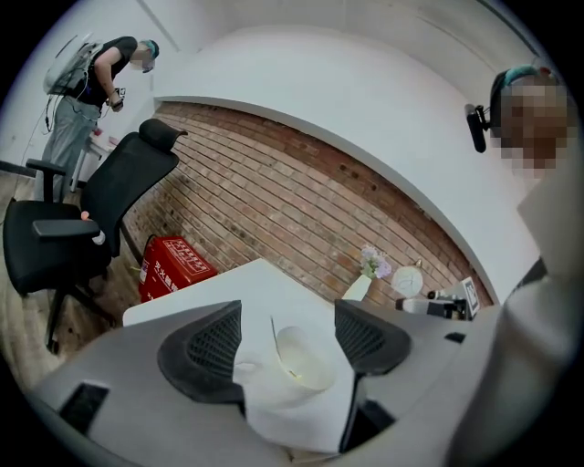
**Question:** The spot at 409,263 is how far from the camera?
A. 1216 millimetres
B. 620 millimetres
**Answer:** B. 620 millimetres

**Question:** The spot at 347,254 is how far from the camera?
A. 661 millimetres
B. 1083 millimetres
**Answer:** A. 661 millimetres

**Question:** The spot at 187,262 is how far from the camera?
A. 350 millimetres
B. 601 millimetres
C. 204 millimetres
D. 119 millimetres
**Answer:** B. 601 millimetres

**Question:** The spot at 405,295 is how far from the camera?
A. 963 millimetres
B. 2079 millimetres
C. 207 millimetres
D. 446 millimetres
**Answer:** D. 446 millimetres

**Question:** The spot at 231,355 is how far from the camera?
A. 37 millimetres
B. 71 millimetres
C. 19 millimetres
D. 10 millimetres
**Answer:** B. 71 millimetres

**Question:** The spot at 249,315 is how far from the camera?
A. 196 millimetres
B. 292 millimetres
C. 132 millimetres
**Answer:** B. 292 millimetres

